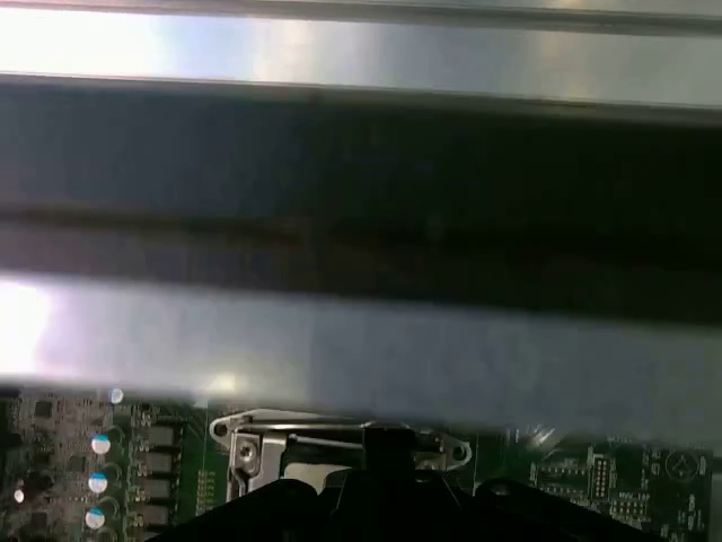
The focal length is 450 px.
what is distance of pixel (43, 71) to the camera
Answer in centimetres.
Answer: 20.4 centimetres
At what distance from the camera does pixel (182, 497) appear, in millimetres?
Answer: 179 millimetres
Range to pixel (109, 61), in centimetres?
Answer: 20.4 centimetres
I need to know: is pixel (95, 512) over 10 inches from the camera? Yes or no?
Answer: no
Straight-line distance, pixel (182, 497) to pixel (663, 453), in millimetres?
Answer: 191 millimetres
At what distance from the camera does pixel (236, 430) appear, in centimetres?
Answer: 17.6 centimetres
